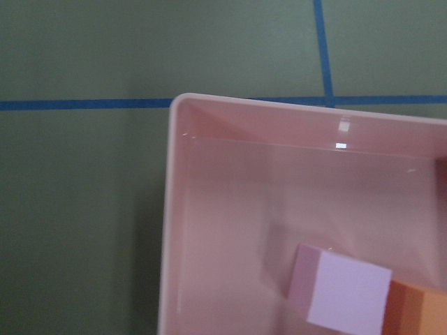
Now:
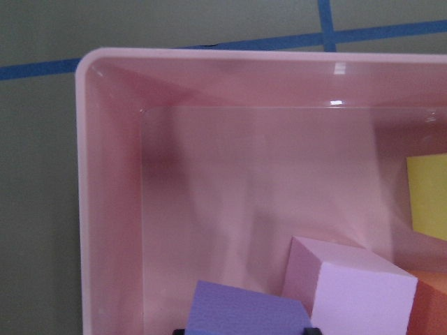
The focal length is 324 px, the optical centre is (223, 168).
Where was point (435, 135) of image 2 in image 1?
[409, 174]
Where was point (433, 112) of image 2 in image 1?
[407, 158]
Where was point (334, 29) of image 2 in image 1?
[334, 95]
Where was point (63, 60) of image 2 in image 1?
[139, 99]
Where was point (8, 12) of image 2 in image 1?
[107, 67]
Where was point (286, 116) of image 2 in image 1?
[297, 152]
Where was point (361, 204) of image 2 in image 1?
[352, 222]
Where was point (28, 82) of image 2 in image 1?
[115, 114]
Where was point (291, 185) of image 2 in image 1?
[299, 203]
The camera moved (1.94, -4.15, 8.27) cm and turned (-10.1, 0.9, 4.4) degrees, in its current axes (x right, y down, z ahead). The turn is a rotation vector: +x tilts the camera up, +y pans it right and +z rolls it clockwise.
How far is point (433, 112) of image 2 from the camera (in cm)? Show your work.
In image 1: (407, 158)
Lens distortion: small
With the camera's turn undone = (407, 158) rotated by (10.1, -0.9, -4.4) degrees = (401, 86)
Disparity in x = 401 − 433 = -32 px
Pixels from centre = 401 − 223 = 178 px
Depth = (focal length × move right − pixels from centre × move ahead) / disparity = (324 × 1.94 − 178 × 8.27) / (-32) = (628.56 − 1472.06) / (-32) = -843.5 / (-32) = 26.4 cm
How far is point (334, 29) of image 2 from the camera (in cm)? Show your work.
In image 1: (334, 95)
Lens distortion: small
With the camera's turn undone = (334, 95) rotated by (10.1, -0.9, -4.4) degrees = (326, 24)
Disparity in x = 326 − 334 = -8 px, too small to triangulate
Depth ≈ 25.2 cm
